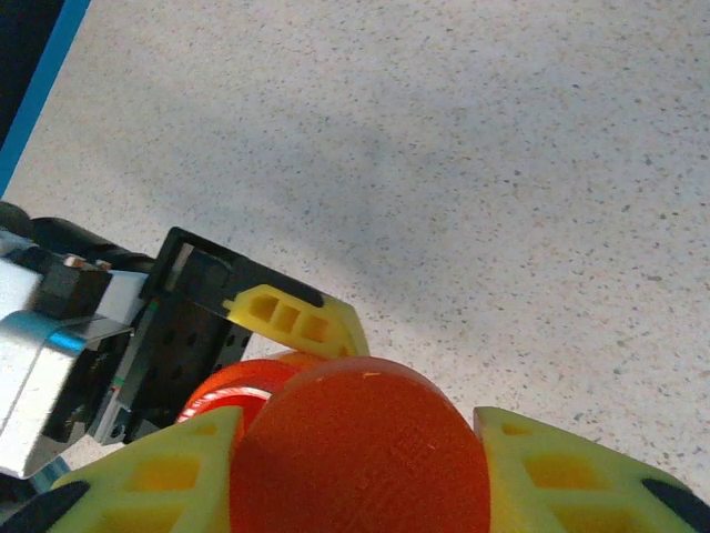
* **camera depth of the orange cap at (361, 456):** 0.073 meters
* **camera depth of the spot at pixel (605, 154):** 0.283 meters
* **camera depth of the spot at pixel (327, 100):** 0.382 meters
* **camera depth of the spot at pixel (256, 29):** 0.431 meters
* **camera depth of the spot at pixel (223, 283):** 0.176 meters
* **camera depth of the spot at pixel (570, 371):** 0.274 meters
